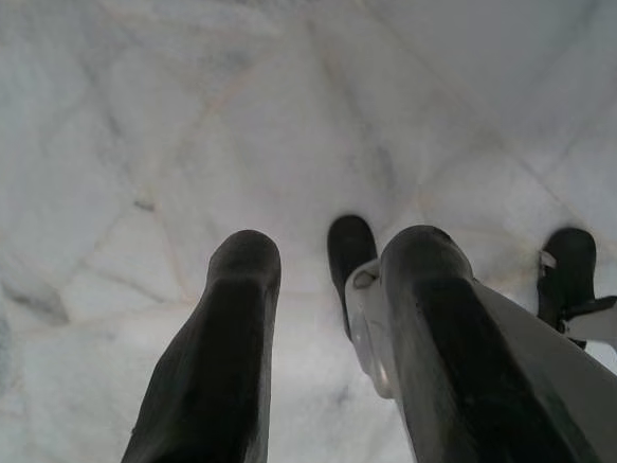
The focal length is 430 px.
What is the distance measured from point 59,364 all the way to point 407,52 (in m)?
0.692

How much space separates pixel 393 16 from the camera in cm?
57.1

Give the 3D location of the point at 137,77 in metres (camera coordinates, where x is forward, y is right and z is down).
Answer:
(0.595, -0.243, -0.217)

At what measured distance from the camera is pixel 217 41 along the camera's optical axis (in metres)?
0.584

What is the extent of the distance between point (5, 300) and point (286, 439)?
481 millimetres

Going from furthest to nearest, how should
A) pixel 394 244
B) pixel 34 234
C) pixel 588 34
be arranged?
1. pixel 34 234
2. pixel 588 34
3. pixel 394 244

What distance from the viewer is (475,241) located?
23.57 inches

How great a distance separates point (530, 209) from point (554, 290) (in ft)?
0.375

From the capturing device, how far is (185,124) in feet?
1.959

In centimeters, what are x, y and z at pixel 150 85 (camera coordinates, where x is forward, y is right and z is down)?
(59.5, -22.3, -20.6)

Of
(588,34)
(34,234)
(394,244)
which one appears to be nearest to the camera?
(394,244)

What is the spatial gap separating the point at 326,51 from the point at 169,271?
0.383 metres

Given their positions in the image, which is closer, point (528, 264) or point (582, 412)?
point (582, 412)

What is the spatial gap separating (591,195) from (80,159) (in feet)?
2.374

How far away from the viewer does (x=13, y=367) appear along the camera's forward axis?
650 millimetres

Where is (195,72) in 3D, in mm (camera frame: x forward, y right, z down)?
(589, -158, -222)

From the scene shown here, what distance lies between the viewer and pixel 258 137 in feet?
1.950

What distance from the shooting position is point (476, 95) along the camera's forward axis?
578 mm

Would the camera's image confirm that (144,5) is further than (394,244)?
Yes

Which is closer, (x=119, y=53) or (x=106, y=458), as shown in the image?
(x=119, y=53)

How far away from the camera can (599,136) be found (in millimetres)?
578

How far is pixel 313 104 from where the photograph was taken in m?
0.587

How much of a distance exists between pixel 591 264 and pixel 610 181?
11.7cm
